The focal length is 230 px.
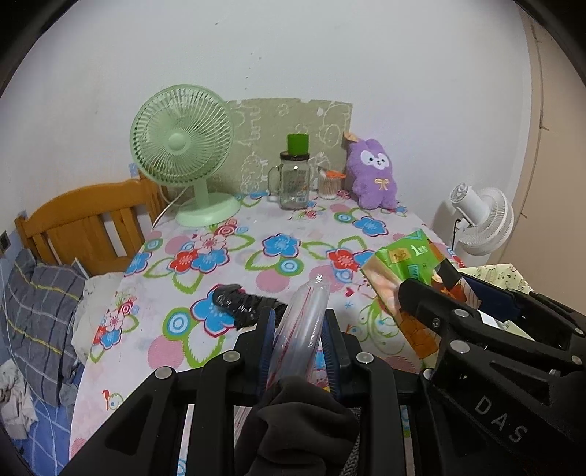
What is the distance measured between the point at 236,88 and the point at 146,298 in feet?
1.83

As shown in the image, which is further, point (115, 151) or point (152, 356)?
point (115, 151)

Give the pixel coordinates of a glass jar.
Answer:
(294, 180)

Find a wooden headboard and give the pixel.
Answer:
(84,224)

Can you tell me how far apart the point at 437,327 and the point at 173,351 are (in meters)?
0.29

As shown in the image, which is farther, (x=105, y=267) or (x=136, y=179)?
(x=105, y=267)

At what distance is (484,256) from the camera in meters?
1.04

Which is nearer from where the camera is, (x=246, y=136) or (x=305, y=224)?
(x=305, y=224)

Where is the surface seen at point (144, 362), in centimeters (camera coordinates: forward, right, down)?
(22.5, -20.0, 14.1)

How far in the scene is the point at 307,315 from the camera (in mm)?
112

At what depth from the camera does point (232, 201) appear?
1.858ft

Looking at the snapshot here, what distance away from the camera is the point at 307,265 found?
39.6cm

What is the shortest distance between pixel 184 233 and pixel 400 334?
47.9cm

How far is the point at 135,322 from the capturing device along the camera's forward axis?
27.5 centimetres

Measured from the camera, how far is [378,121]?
0.58 meters

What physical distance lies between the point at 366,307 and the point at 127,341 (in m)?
0.36

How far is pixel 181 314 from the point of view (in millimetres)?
296

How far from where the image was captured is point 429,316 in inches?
3.52

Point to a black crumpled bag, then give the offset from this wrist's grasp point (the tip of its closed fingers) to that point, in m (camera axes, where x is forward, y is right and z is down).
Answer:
[244, 304], offset (0.153, -0.066, 0.028)

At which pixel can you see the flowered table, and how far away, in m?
(219, 257), 0.410 m

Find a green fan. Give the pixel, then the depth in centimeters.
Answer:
[182,153], 35.7 centimeters

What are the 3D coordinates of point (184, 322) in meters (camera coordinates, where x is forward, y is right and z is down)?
(0.286, -0.160, 0.095)

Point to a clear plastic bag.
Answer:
[304,323]
